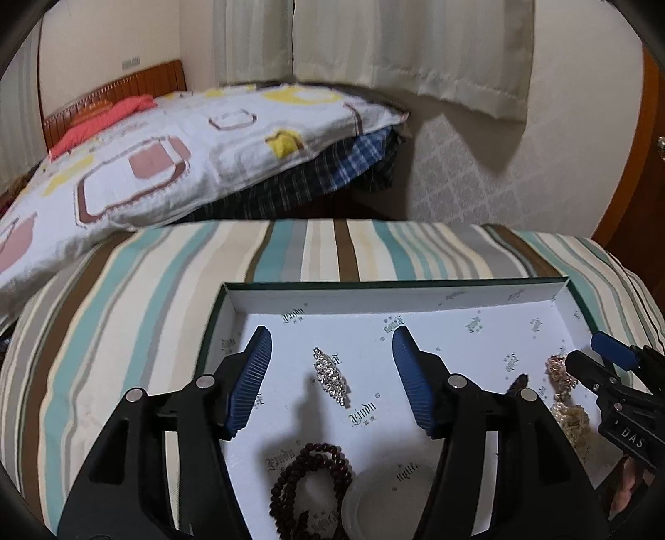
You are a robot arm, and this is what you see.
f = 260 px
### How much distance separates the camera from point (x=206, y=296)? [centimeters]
20.2 centimeters.

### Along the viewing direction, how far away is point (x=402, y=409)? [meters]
0.143 meters.

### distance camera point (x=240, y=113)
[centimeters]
54.4 centimeters.

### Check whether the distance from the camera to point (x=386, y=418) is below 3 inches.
No.

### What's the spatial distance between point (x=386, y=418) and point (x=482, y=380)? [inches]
3.1 inches.

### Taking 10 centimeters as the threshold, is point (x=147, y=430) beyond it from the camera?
No.

